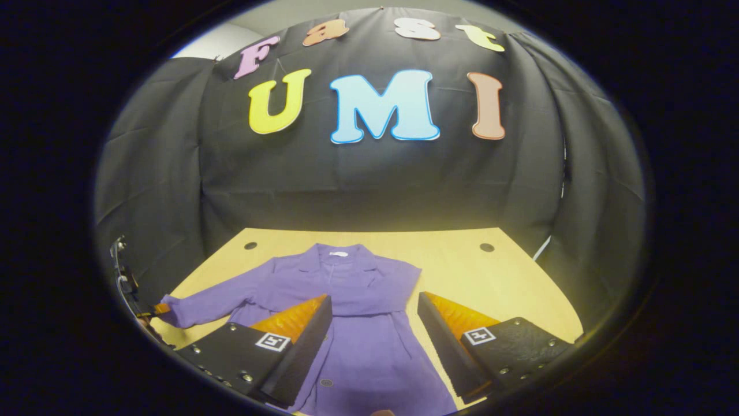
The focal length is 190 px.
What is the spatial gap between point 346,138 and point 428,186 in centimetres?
32.4

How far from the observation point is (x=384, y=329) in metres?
0.271

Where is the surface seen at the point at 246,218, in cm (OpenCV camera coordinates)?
(-57.0, 2.7, 71.9)

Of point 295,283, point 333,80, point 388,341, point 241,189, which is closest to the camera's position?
point 388,341

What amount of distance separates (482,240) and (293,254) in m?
0.642

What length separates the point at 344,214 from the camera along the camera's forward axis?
66.1cm

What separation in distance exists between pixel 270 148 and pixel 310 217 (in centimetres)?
35.2

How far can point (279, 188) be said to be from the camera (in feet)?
2.142

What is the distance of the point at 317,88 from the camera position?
1.668 ft

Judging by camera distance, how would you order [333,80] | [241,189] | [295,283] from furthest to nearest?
[241,189]
[333,80]
[295,283]

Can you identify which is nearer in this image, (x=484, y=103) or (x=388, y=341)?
(x=388, y=341)

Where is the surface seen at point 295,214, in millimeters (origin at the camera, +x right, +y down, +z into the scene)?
(-294, 7, 685)

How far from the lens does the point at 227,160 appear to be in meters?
0.636

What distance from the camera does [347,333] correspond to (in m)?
0.263

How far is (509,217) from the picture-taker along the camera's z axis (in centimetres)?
59.7

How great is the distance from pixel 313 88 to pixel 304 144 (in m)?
0.256

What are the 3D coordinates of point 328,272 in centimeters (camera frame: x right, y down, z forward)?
(-11.0, 17.6, 45.3)

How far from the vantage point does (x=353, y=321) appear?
29.1 centimetres

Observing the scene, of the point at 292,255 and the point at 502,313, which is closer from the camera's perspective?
the point at 502,313

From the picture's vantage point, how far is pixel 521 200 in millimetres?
548

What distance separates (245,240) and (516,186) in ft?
3.585

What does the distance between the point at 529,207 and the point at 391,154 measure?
596mm
